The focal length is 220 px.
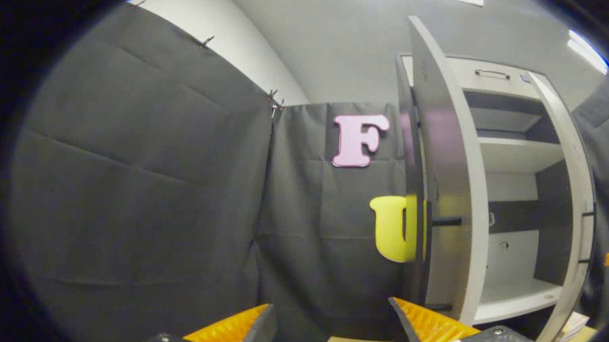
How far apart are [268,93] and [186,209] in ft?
3.489

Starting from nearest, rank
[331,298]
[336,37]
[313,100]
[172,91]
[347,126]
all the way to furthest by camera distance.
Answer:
[172,91]
[331,298]
[347,126]
[336,37]
[313,100]

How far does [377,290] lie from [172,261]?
85.6cm

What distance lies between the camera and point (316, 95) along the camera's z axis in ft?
9.770

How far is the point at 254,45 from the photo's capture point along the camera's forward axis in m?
1.731

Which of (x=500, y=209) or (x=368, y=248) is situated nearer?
(x=500, y=209)

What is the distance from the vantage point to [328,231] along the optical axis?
949 mm

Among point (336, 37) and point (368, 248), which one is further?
point (336, 37)

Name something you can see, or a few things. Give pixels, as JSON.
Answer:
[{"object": "cabinet", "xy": [519, 200]}]

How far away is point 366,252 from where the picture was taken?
0.865m

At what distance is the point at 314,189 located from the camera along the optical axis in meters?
1.053

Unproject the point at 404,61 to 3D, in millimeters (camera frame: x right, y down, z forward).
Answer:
(291, -395, 532)

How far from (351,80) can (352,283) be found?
262.4 cm

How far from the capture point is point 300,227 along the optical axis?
3.213ft

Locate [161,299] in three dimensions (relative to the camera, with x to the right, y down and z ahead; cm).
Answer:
(-51.1, 46.7, 48.5)

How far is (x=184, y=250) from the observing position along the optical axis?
2.133ft

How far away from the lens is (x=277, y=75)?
7.147 feet

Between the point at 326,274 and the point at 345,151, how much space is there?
70.4cm
